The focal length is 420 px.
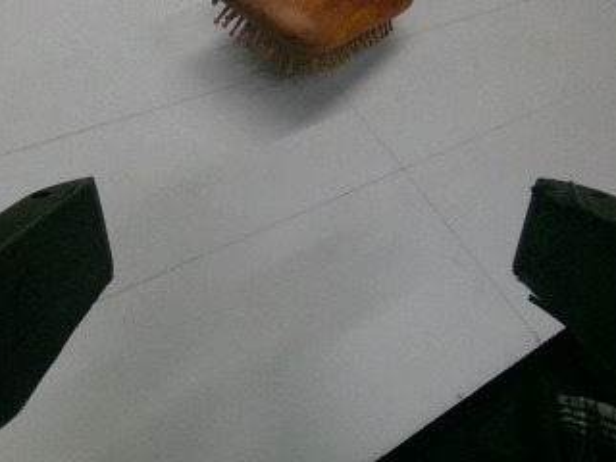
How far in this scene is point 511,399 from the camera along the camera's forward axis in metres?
0.183

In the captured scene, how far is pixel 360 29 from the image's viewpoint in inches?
8.91

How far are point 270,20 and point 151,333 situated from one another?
159 mm

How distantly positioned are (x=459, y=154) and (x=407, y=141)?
3.1 cm

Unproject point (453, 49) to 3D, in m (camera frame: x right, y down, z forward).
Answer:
(0.100, -0.126, 0.295)

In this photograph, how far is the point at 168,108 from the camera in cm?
22.8

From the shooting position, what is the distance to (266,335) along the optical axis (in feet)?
0.582

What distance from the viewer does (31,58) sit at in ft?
0.751

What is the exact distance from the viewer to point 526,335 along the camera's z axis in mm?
199

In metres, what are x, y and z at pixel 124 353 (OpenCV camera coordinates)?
(-0.074, 0.049, 0.164)

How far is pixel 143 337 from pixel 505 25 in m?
0.326

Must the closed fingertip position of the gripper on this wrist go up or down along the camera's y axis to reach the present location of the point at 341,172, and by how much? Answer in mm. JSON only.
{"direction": "up", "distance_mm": 27}

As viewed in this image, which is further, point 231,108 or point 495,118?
point 495,118

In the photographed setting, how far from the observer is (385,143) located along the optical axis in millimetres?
243

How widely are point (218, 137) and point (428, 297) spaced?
0.135m

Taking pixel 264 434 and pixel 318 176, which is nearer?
pixel 264 434

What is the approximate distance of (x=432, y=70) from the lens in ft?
0.919

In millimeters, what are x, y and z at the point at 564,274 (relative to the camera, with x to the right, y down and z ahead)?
(48, 8, 81)

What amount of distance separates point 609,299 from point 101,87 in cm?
24.6

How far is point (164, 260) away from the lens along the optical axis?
0.607 feet

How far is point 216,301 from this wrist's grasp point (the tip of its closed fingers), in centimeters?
9.0

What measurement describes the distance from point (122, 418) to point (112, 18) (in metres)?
0.236

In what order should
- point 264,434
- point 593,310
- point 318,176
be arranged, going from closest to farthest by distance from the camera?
point 593,310
point 264,434
point 318,176

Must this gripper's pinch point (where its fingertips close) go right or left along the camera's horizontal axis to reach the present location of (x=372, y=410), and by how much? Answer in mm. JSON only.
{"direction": "right", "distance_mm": 28}

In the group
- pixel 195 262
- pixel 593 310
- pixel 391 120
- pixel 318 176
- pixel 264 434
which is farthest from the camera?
pixel 391 120

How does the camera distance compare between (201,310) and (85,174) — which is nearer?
(201,310)

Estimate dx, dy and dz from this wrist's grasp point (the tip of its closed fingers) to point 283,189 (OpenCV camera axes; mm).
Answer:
(-11, -17, 107)
